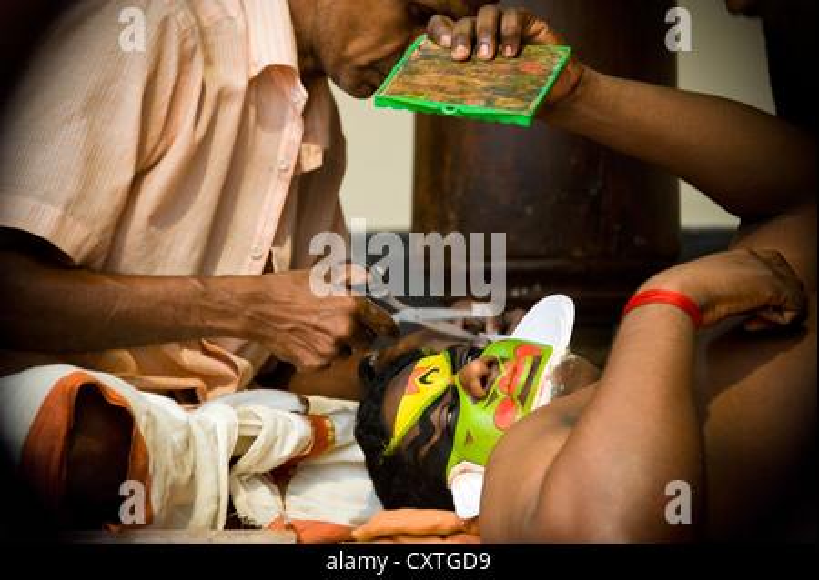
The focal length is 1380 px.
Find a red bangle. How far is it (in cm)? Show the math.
Location: (667, 299)
Edge pixels: (632, 297), (701, 313)
Size in the image = √((701 - 632)² + (313 - 297)²) = 71 px
True size ≈ 6.7 cm
Distance = focal length × true size / size in the image = 1380 × 6.7 / 71 = 130.2 cm
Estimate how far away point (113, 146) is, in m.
1.72
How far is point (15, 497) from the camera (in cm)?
142.7
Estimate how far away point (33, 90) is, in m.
1.69
